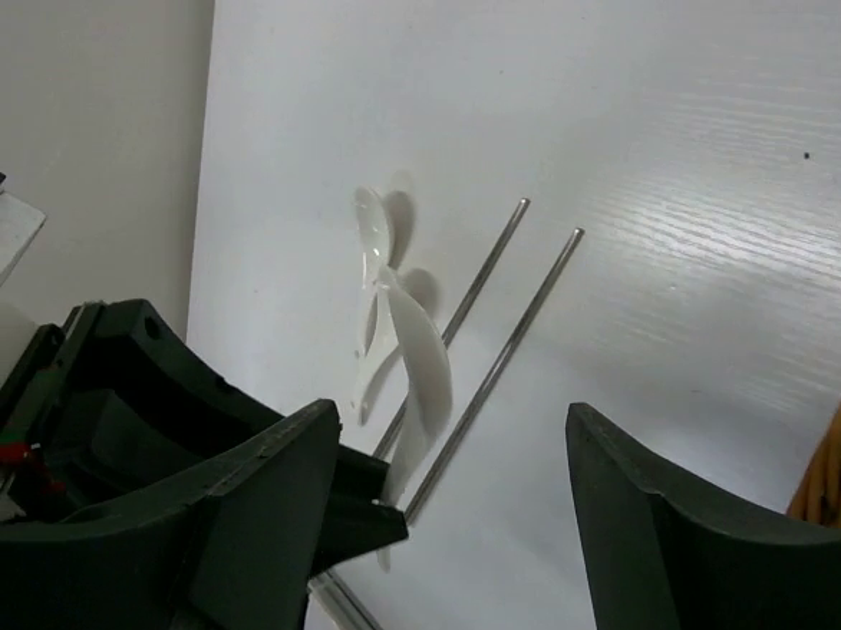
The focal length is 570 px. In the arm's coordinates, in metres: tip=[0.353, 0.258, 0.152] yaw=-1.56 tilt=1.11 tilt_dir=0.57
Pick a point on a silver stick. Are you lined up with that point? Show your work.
Silver stick: pixel (480, 398)
Spot straight below the gripper: (688, 385)
Error right in the picture ≈ -0.125 m
Error up in the picture ≈ -0.015 m
Picture right, in the arm's axes = (cos(yaw), sin(yaw)) = (cos(-1.56), sin(-1.56)) = (0.011, -1.000)
Picture up, in the arm's axes = (-sin(yaw), cos(yaw)) = (1.000, 0.011)
Move = error right × picture right + error up × picture up = -0.125 × (0.011, -1.000) + (-0.015) × (1.000, 0.011) = (-0.016, 0.125) m
New position = tip + move = (0.353, 0.258) + (-0.016, 0.125) = (0.337, 0.383) m
Length of the move = √((-0.016)² + 0.125²) = 0.126 m
Lined up (within 0.02 m)? 0.126 ≥ 0.02, so no
